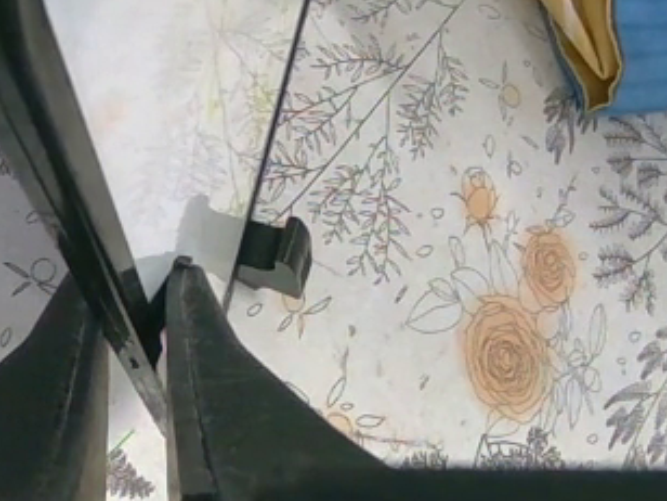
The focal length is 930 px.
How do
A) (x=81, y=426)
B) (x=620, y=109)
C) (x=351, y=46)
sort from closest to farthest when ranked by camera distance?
1. (x=81, y=426)
2. (x=351, y=46)
3. (x=620, y=109)

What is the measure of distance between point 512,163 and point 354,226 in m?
0.081

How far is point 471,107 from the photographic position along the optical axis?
34.8 centimetres

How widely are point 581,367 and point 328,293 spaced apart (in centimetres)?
11.3

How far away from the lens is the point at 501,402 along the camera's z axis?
0.330 metres

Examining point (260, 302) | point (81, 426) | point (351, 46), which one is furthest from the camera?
point (351, 46)

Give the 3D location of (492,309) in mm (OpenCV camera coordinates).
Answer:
(52, 19, 335)

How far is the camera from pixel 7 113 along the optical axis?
0.072m

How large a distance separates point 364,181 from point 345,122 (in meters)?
0.020

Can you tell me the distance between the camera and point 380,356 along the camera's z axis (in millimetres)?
301

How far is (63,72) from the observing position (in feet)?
0.249

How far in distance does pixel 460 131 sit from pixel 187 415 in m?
0.268

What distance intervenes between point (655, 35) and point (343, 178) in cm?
16.4

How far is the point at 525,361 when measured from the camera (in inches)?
13.39

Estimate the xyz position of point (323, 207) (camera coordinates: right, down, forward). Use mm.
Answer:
(-4, -14, 298)

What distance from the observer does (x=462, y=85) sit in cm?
34.8

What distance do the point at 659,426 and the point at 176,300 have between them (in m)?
0.296

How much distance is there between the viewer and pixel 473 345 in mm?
327

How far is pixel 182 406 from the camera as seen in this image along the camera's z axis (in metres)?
0.091

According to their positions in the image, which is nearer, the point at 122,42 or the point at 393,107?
the point at 122,42

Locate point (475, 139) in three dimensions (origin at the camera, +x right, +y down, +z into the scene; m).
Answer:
(0.049, -0.040, 0.347)

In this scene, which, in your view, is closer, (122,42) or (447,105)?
(122,42)
